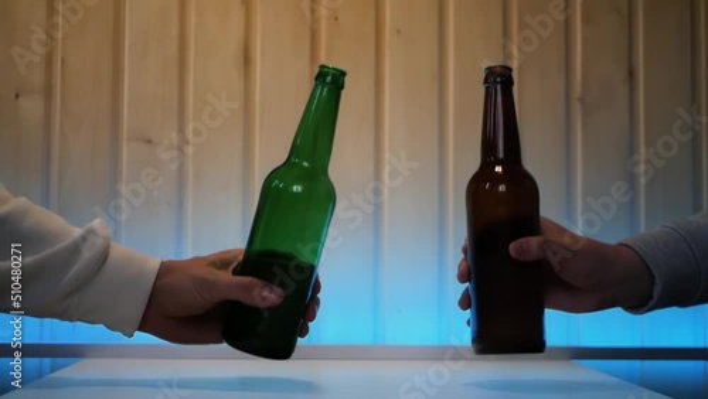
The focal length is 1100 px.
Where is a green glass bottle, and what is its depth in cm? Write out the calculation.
Pixel: (290, 229)
Edges: (257, 354), (333, 68)
Size in pixels = sqrt((333 - 257)^2 + (354 - 68)^2) = 296 px
Actual size: about 25.6 cm
Depth = focal length * actual size / size in pixels = 1100 * 25.6 / 296 = 95.1 cm
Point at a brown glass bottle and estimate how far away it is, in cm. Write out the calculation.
Pixel: (500, 227)
Edges: (497, 65), (509, 351)
Size in pixels = sqrt((509 - 497)^2 + (351 - 65)^2) = 286 px
Actual size: about 23.8 cm
Depth = focal length * actual size / size in pixels = 1100 * 23.8 / 286 = 91.5 cm
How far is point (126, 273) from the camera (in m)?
0.979
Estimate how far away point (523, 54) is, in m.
1.288
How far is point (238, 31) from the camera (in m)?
1.279
